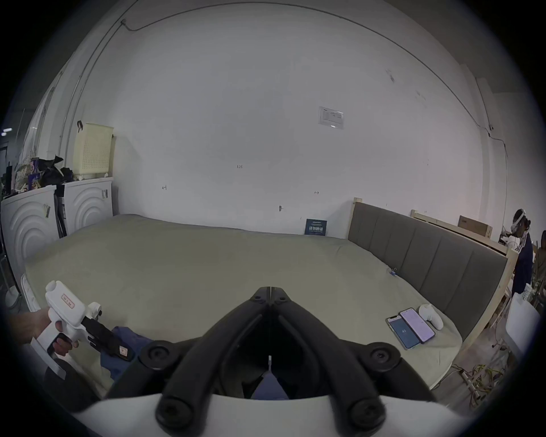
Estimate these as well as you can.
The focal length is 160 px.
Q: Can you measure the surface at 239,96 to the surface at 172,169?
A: 31.2 in
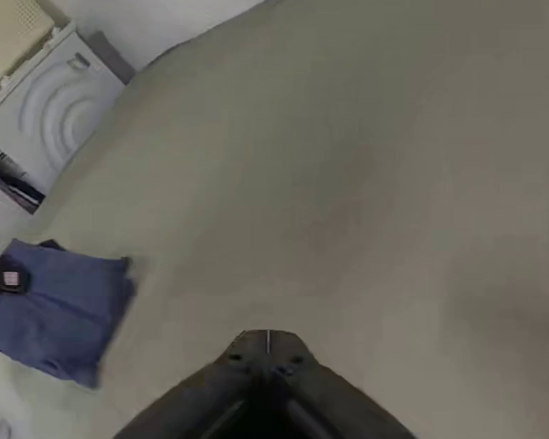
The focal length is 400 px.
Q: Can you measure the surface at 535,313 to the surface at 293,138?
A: 13.2 in
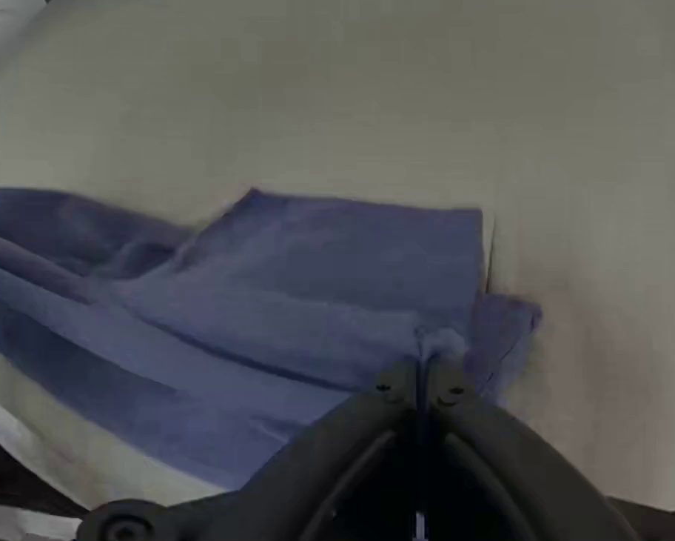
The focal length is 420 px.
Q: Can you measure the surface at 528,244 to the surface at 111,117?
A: 19.6 in
